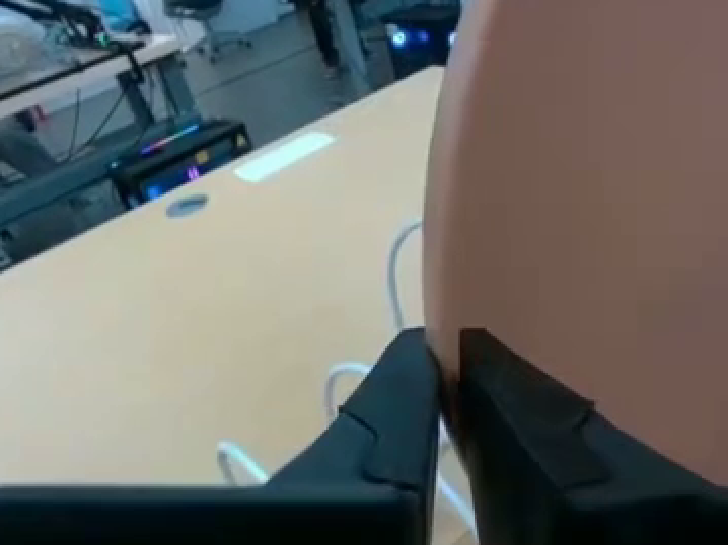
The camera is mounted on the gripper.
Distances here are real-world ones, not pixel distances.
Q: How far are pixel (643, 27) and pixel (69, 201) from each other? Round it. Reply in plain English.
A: approx 266 cm
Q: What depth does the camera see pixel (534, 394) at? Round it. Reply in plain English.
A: 8 cm or so.
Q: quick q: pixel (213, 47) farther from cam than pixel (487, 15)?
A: yes
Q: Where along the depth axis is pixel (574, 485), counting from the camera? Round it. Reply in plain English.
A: Its depth is about 6 cm.
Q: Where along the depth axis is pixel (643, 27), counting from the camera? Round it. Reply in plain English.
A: 10 cm or so.
